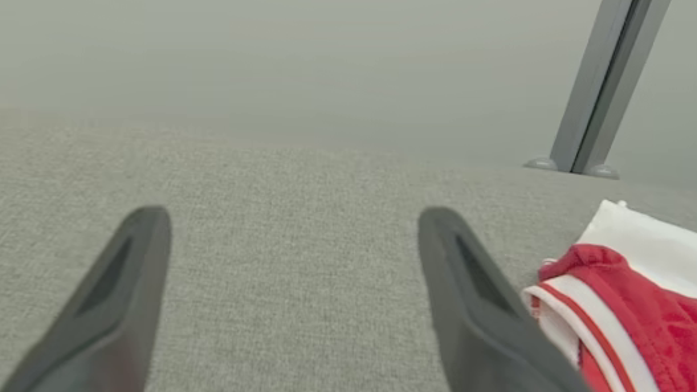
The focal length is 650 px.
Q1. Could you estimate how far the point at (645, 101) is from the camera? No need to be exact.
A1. about 703 millimeters

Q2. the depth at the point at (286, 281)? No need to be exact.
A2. about 286 millimeters

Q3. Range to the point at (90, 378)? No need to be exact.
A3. about 74 millimeters

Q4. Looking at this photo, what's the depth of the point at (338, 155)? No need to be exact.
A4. about 419 millimeters

